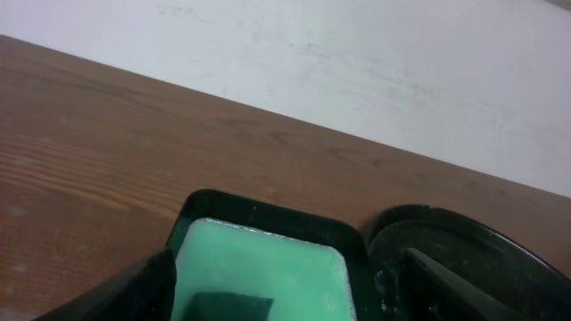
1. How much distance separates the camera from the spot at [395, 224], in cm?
Roughly 40.0 cm.
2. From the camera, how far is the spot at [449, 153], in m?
The spot at [449, 153] sits about 0.665 m away.
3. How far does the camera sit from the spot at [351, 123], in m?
It's about 0.619 m away.
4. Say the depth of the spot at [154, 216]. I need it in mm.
298 mm from the camera.
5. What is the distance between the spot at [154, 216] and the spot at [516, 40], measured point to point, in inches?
Estimated: 27.0 in.
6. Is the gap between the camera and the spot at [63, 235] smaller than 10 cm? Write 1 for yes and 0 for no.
0
